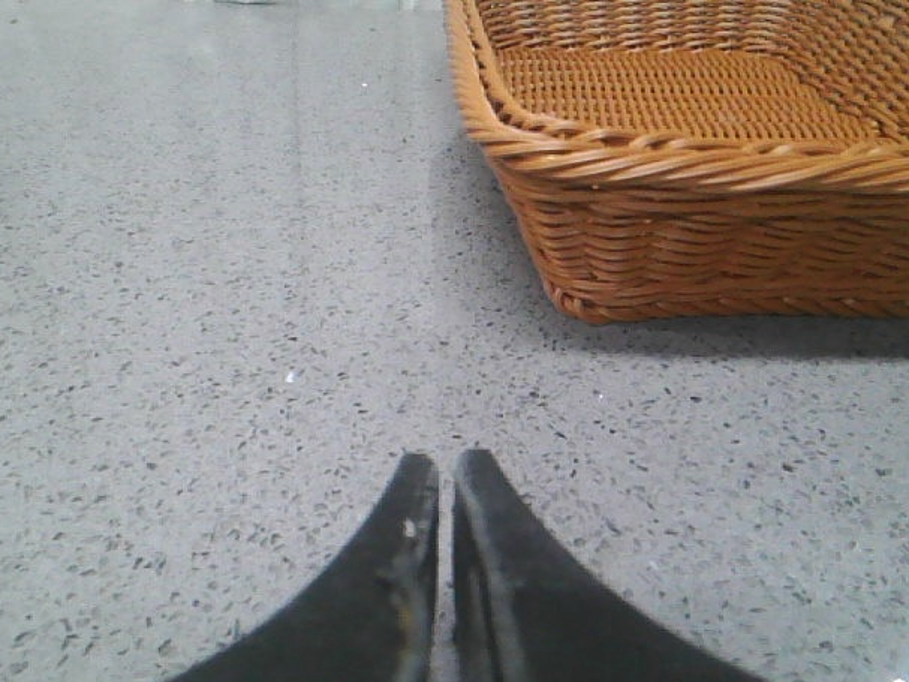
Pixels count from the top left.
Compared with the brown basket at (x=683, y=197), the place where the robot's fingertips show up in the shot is lower.
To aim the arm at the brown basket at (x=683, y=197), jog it 0.062 meters to the right and 0.038 meters up.
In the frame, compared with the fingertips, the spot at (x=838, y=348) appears higher.
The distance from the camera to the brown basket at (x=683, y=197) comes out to 0.187 meters.
